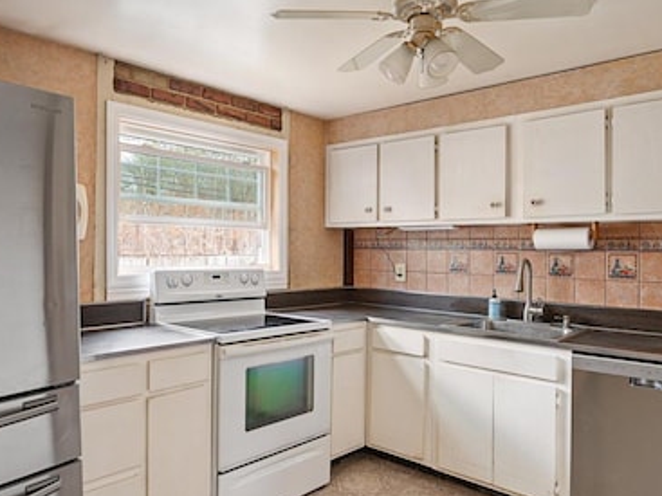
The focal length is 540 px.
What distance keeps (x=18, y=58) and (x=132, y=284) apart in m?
1.20

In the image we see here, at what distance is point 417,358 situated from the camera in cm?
309

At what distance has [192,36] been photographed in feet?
8.16

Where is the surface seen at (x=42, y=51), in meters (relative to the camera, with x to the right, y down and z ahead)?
(-1.37, -0.93, 2.52)

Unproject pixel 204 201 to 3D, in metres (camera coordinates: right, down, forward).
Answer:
(-0.79, -0.29, 3.34)

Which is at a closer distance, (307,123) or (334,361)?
(334,361)

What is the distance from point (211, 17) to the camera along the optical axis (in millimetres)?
2269

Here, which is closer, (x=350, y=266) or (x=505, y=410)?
(x=505, y=410)

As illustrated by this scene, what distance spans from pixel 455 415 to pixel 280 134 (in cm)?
214

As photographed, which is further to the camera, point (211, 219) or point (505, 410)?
point (211, 219)

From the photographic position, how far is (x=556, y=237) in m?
2.99

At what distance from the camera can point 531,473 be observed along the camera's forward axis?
2643 millimetres

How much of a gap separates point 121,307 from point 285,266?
124 cm

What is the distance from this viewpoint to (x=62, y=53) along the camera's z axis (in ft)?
8.53

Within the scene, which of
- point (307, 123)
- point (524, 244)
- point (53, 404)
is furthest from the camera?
point (307, 123)

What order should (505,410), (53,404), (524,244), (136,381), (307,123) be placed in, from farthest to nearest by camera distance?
(307,123)
(524,244)
(505,410)
(136,381)
(53,404)

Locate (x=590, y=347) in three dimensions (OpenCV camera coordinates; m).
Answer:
(1.18, 0.45, 2.46)

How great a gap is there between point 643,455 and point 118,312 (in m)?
2.55

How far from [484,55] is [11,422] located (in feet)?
6.44

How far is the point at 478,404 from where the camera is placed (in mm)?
2829

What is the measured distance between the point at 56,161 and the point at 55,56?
3.90ft

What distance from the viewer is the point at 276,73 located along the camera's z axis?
2.99 meters

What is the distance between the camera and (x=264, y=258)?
3693 mm
